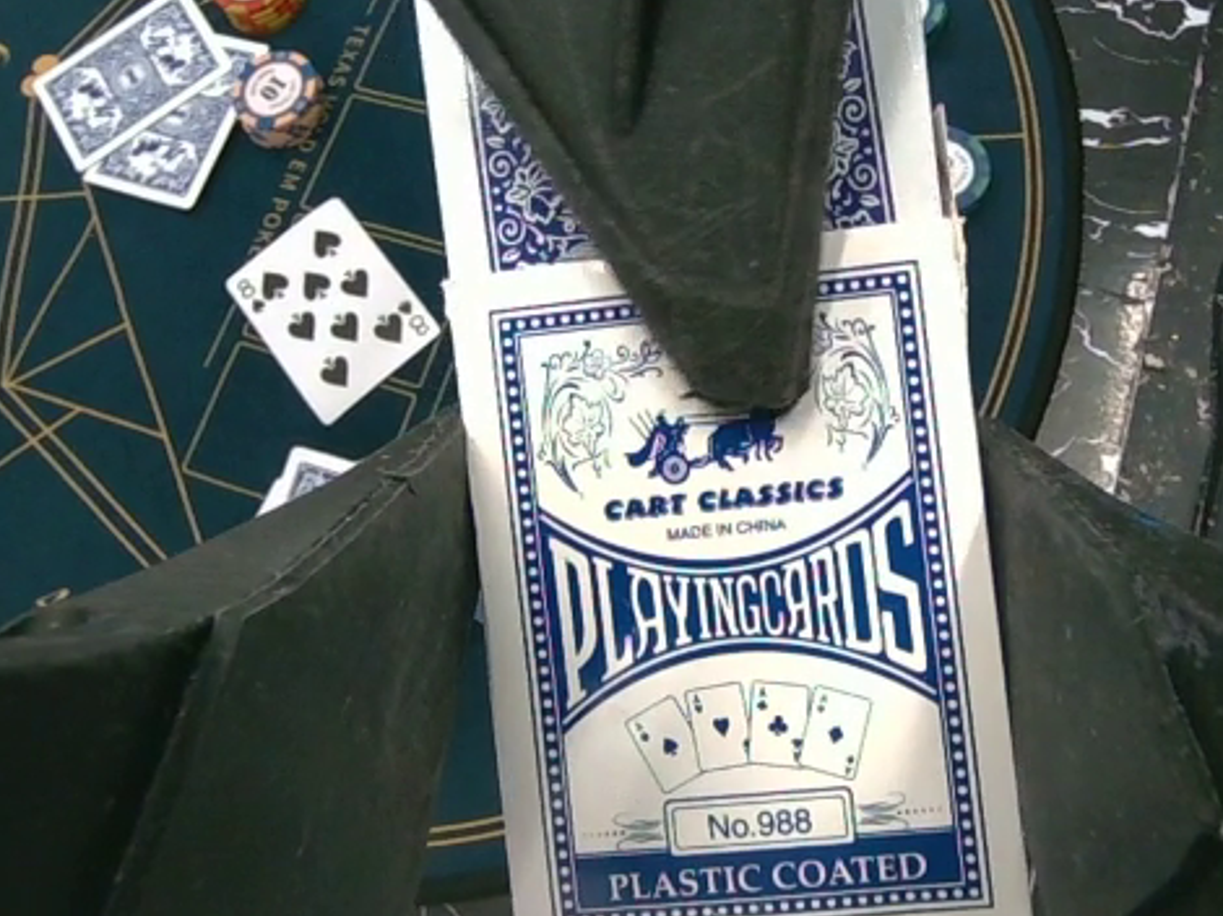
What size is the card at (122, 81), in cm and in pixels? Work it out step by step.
Real span ≈ 8.8 cm
Endpoints: (55, 128), (204, 24)
Span in pixels = √((204 - 55)² + (128 - 24)²) = 182 px
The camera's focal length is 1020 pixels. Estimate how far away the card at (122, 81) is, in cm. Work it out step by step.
Distance = focal length · real span / span in pixels = 1020 · 8.8 / 182 = 49.3 cm
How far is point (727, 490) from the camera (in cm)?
12.9
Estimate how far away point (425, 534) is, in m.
0.110
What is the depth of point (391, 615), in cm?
9.9
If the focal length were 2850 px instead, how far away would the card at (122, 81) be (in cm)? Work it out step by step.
Distance = focal length · real span / span in pixels = 2850 · 8.8 / 182 = 137.8 cm
